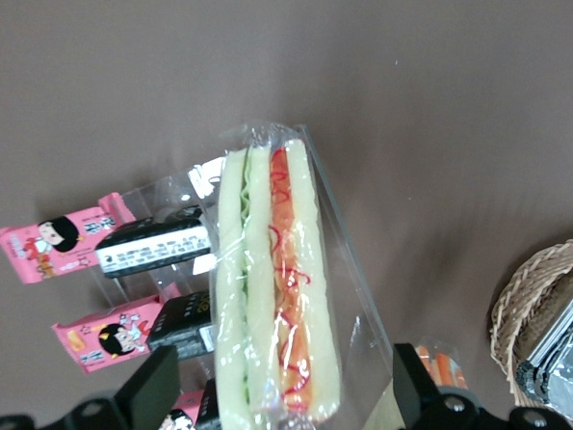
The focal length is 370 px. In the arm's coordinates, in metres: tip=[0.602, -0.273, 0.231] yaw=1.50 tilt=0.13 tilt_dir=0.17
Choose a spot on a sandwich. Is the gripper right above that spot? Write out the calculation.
Sandwich: pixel (276, 297)
Going straight down, the gripper lands at: (289, 347)
Gap right in the picture ≈ -0.005 m
Gap up in the picture ≈ 0.014 m
Picture right, in the arm's axes = (cos(yaw), sin(yaw)) = (cos(1.50), sin(1.50)) = (0.071, 0.997)
Picture up, in the arm's axes = (-sin(yaw), cos(yaw)) = (-0.997, 0.071)
Move = gap right · picture right + gap up · picture up = -0.005 · (0.071, 0.997) + 0.014 · (-0.997, 0.071) = (-0.014, -0.004) m
New position = tip + move = (0.602, -0.273) + (-0.014, -0.004) = (0.588, -0.277) m
Length of the move = √((-0.014)² + (-0.004)²) = 0.015 m
Lined up (within 0.02 m)? 0.015 < 0.02, so yes
